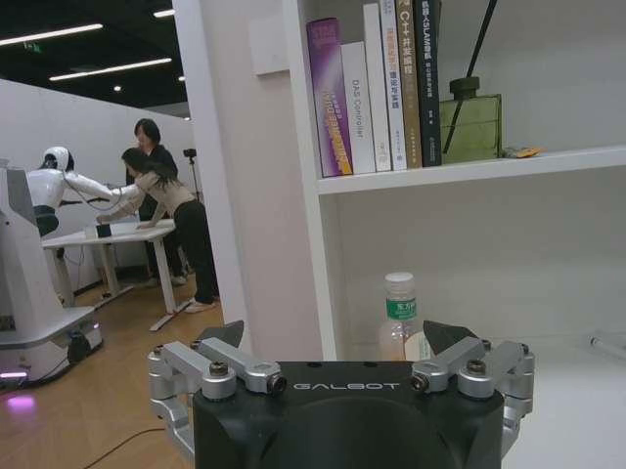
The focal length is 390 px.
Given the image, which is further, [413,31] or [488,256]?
[488,256]

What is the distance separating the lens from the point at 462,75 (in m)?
0.653

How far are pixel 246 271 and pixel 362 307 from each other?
0.247 metres

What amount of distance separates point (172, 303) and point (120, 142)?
8.365 feet

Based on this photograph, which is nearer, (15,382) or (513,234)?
(513,234)

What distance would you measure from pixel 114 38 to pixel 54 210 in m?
4.522

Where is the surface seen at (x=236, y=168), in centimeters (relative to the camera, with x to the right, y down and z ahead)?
(-15.4, -13.8, 75.2)

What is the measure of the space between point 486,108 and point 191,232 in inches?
109.34

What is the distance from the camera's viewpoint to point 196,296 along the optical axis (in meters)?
3.368

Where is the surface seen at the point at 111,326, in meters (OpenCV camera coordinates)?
(-1.661, 0.717, 3.123)

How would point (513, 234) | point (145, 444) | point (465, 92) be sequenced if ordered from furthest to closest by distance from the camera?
point (145, 444) → point (513, 234) → point (465, 92)

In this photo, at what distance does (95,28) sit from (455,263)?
6.661 m

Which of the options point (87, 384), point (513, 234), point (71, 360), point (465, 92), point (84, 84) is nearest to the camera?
point (465, 92)

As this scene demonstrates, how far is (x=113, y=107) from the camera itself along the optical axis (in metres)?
4.594

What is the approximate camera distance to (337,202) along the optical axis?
723 mm

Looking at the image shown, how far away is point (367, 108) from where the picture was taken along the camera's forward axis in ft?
1.675

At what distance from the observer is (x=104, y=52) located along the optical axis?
5.760m

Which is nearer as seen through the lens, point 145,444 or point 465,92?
point 465,92

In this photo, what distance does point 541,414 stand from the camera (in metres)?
0.527

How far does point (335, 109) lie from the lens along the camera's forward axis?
519 millimetres

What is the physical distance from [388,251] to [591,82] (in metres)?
0.434

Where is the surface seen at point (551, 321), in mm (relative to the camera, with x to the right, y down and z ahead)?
(441, 155, 715)

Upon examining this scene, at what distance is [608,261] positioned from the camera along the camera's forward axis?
67.9cm
